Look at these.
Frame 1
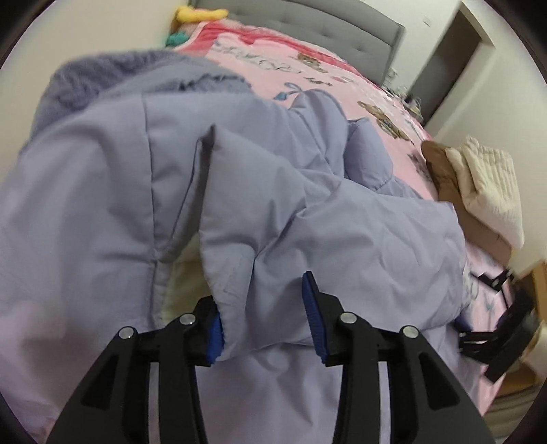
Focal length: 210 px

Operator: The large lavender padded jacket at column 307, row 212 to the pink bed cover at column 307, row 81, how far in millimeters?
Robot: 647 mm.
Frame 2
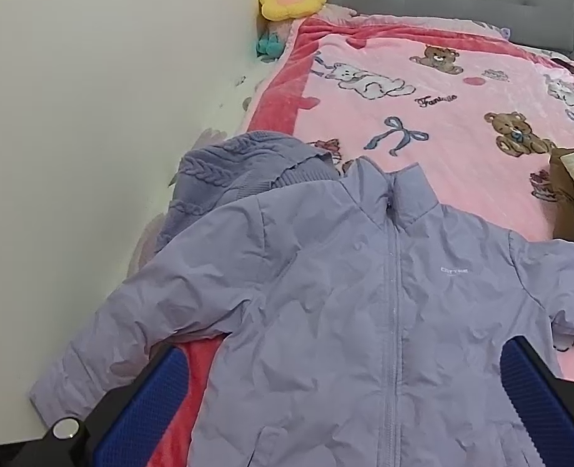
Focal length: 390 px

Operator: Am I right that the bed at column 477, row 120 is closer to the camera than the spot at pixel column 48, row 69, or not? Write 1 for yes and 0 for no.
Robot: 0
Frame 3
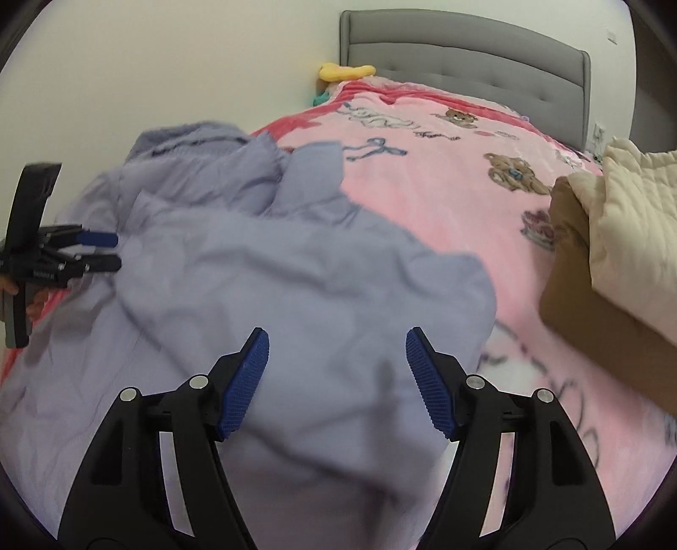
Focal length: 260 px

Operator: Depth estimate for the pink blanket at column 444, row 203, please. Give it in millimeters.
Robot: 361 mm.
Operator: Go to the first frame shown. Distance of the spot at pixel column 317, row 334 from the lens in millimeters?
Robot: 78 mm.
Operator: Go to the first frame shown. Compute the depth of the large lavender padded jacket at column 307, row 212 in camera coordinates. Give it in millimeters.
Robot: 139 mm.
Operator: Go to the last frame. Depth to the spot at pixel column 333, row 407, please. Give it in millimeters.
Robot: 142 mm.
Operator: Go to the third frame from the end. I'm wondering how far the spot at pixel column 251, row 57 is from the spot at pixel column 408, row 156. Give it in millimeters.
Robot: 638 mm.
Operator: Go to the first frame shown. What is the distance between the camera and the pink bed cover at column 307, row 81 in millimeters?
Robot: 560 mm.
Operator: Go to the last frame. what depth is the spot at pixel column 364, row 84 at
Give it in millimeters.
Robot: 1038 mm.
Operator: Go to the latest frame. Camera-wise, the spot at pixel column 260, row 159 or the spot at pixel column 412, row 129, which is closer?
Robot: The spot at pixel column 260, row 159.
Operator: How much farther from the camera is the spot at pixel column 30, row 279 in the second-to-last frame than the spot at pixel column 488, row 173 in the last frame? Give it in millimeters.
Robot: 101 mm.
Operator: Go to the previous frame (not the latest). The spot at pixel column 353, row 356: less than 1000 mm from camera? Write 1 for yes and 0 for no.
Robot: 1
